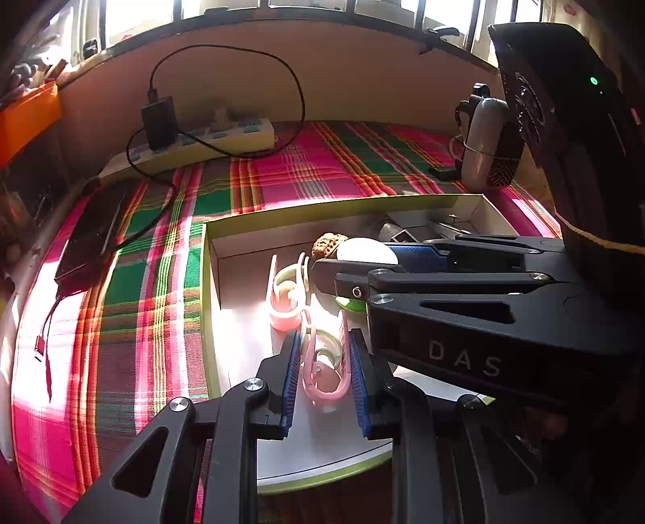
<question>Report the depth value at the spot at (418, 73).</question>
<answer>approximately 33.8 cm</answer>
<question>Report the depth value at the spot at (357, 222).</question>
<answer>approximately 17.9 cm</answer>
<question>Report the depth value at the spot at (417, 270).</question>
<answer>approximately 13.3 cm</answer>
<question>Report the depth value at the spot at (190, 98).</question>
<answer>approximately 28.1 cm</answer>
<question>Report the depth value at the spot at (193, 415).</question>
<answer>approximately 6.3 cm</answer>
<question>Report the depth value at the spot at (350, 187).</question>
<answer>approximately 24.3 cm</answer>
